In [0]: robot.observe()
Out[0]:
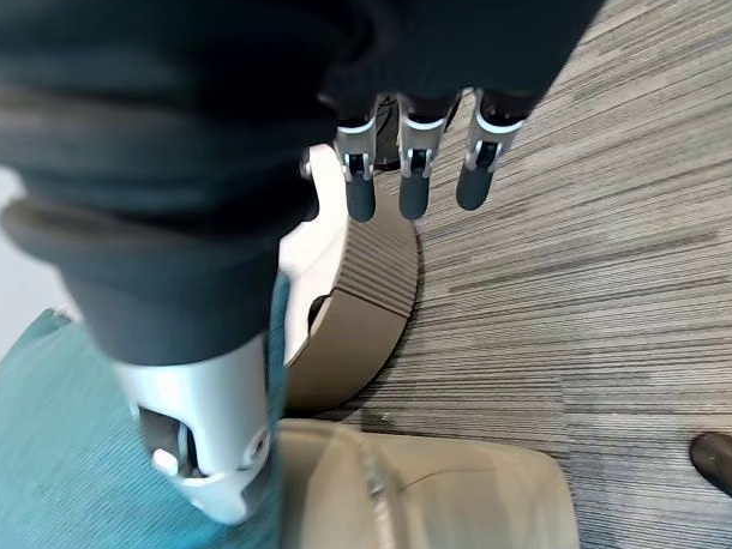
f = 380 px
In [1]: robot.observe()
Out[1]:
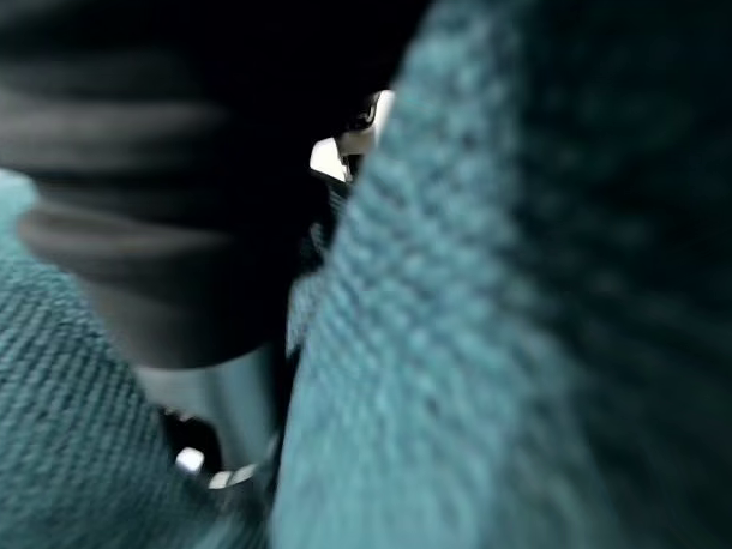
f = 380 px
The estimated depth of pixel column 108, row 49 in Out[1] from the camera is 53 mm.
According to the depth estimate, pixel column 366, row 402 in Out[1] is 63 mm from the camera.
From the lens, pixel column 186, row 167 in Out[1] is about 66 mm away.
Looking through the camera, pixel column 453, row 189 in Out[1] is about 58 mm away.
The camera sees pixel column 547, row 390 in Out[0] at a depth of 644 mm.
